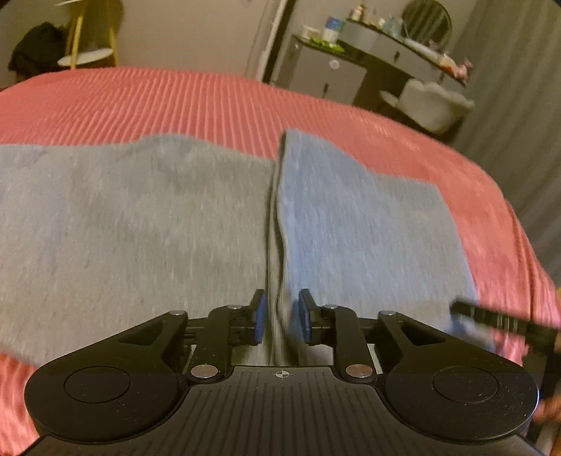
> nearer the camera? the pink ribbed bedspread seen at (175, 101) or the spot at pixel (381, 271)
the spot at pixel (381, 271)
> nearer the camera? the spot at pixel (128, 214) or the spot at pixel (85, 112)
the spot at pixel (128, 214)
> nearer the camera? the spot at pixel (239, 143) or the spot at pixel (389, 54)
the spot at pixel (239, 143)
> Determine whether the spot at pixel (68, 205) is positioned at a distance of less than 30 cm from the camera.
yes
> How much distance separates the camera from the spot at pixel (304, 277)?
roughly 19.0 cm
